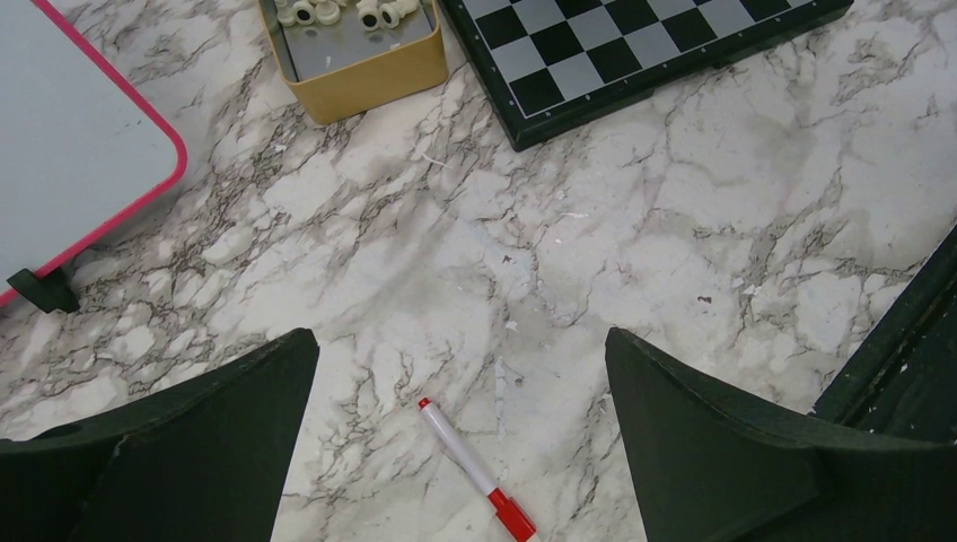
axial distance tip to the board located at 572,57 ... 27.7 centimetres
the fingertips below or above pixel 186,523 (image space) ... Above
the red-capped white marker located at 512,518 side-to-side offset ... Right: 2.5 centimetres
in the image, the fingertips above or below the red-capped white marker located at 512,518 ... Above
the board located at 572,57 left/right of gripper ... Right
